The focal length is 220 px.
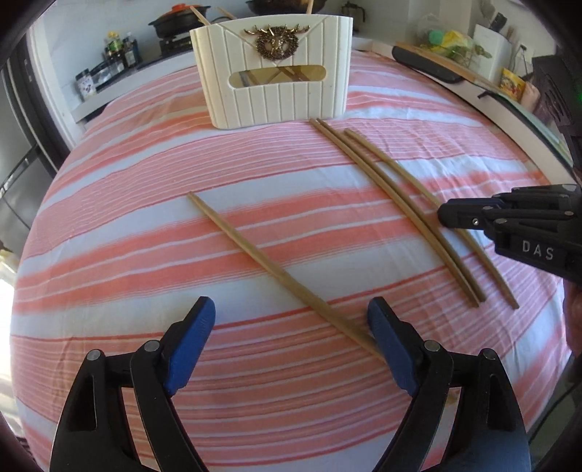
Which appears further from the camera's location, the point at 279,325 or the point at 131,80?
the point at 131,80

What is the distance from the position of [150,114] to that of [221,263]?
32.7 cm

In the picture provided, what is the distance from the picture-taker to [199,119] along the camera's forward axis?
23.8 centimetres

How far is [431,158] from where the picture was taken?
18.8cm

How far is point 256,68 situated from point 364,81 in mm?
238

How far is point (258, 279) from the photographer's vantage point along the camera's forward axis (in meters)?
0.128

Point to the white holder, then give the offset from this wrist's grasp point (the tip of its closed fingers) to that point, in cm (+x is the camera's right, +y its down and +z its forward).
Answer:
[276, 69], offset (-1.2, -20.0, 4.0)

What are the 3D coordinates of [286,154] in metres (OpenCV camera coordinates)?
(-0.003, -0.075, 0.187)

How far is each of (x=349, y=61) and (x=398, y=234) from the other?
185 mm

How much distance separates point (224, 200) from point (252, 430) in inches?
5.96

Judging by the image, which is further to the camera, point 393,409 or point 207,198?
point 207,198

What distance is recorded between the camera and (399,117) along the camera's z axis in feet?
0.765

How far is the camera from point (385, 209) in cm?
15.2

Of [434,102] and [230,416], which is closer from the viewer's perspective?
[230,416]

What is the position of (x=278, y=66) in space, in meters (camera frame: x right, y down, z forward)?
(-0.010, -0.166, 0.168)

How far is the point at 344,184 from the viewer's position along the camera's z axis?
166 mm

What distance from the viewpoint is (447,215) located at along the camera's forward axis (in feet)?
0.443

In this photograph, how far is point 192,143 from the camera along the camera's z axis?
0.680ft
